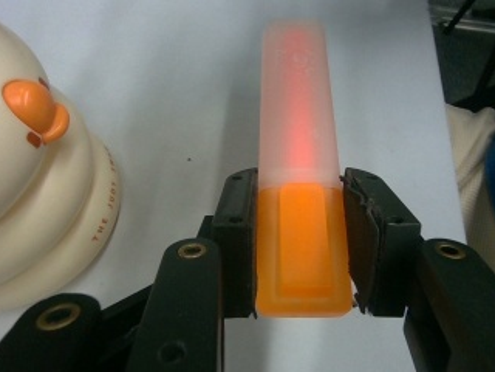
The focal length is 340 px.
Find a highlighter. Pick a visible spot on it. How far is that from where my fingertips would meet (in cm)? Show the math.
Where the fingertips would meet: at (297, 208), depth ~ 11.4 cm
Highlighter: at (302, 259), depth ~ 7.7 cm
Ahead = object depth - fingertip depth = 7.7 - 11.4 = -3.7 cm
Right of the fingertips ~ -0.2 cm
Down from the fingertips ~ 0.9 cm
Straight-line distance = sqrt(ahead**2 + right**2 + down**2) = sqrt((-3.7)**2 + (-0.2)**2 + 0.9**2) = 3.8 cm
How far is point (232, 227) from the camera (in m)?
0.071
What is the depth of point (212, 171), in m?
0.198
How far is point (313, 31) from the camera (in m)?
0.126
